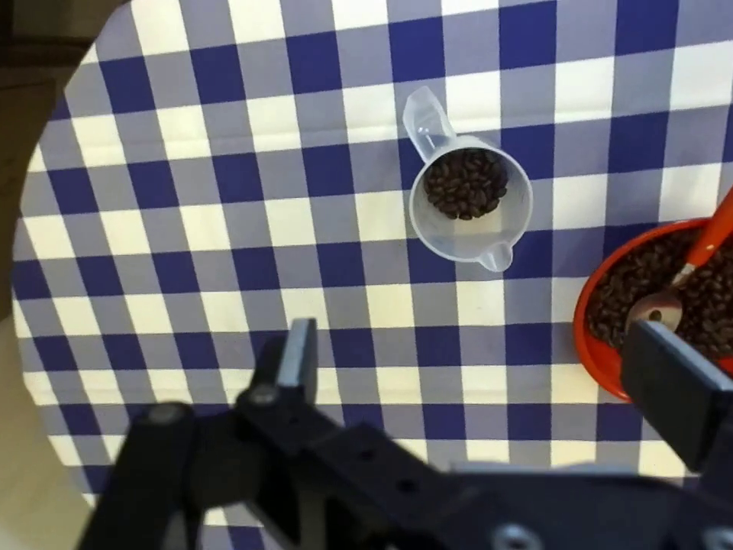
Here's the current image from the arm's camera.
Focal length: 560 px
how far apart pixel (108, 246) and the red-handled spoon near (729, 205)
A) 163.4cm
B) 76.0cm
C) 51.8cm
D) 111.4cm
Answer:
C) 51.8cm
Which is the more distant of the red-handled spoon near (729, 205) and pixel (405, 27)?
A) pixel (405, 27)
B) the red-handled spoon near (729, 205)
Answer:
A) pixel (405, 27)
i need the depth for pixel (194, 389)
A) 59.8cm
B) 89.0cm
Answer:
A) 59.8cm
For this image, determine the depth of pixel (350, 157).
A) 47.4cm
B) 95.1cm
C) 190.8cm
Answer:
A) 47.4cm
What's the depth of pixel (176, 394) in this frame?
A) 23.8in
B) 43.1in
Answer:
A) 23.8in
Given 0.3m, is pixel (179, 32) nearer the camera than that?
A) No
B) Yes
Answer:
A) No
